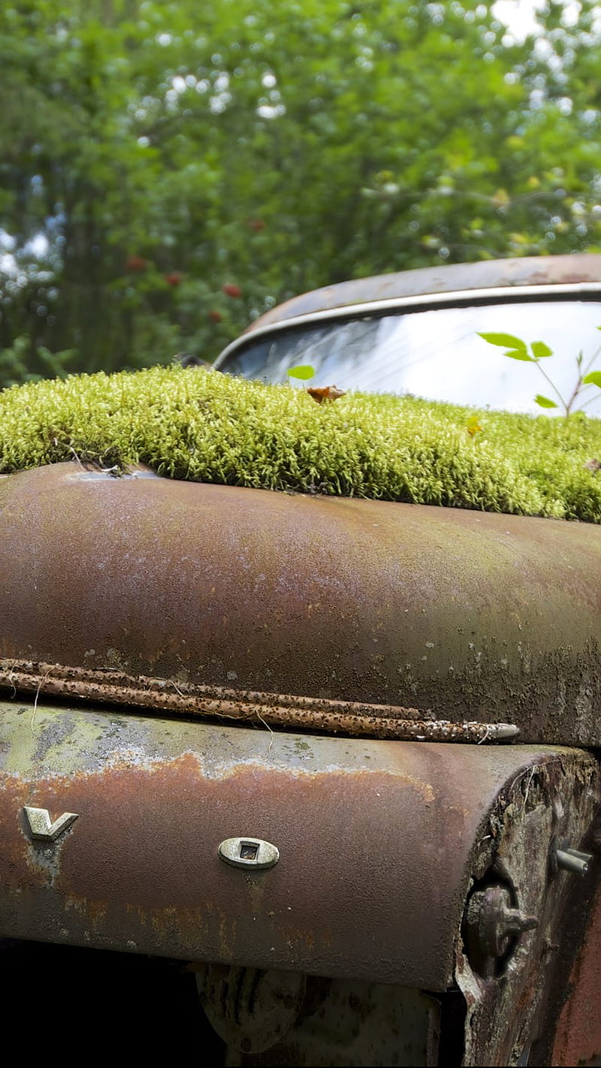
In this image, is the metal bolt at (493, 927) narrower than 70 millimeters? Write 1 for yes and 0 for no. 1
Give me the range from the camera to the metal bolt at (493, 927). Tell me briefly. I'd estimate 808 millimeters.
